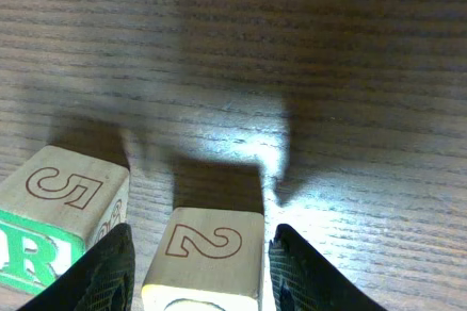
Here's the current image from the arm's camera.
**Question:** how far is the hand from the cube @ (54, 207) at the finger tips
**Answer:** 1.5 inches away.

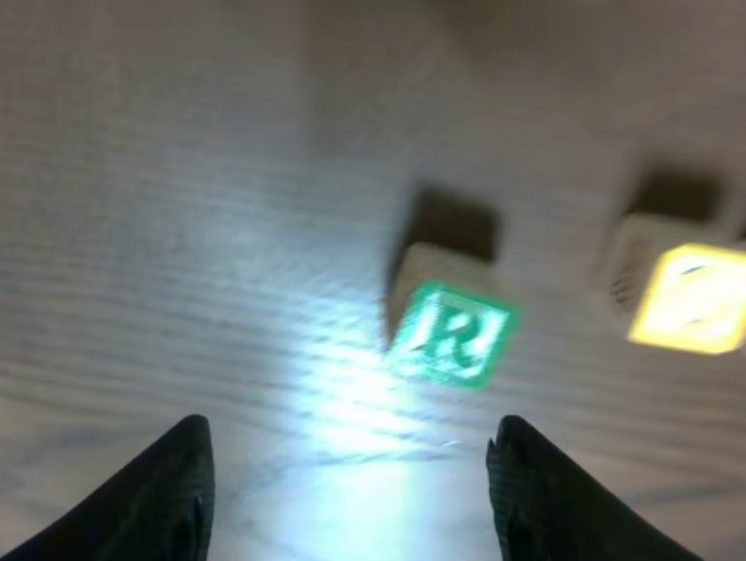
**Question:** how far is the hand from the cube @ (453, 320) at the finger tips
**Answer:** 2.8 inches away.

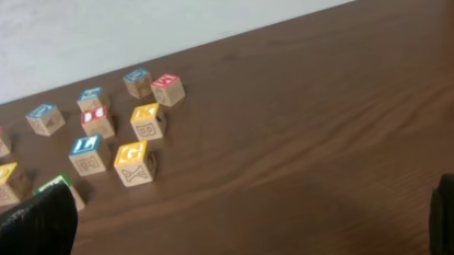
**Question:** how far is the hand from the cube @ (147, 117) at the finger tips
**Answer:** 12.9 inches away.

